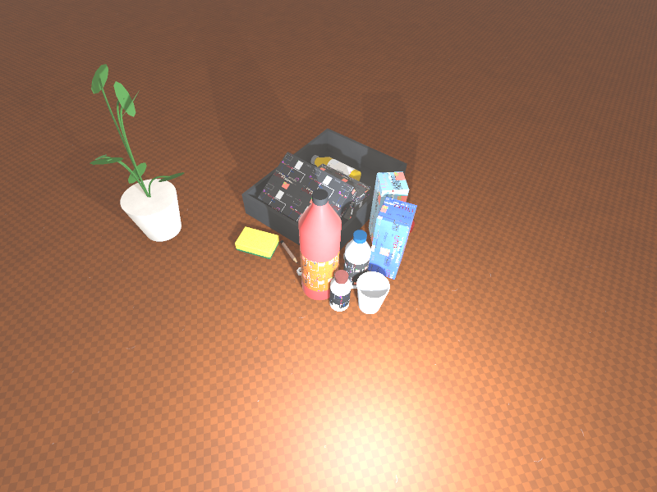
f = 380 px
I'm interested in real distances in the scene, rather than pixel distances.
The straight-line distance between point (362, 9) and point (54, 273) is 79 in.
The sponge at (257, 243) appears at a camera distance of 39 in.
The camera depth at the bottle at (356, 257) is 34 in.
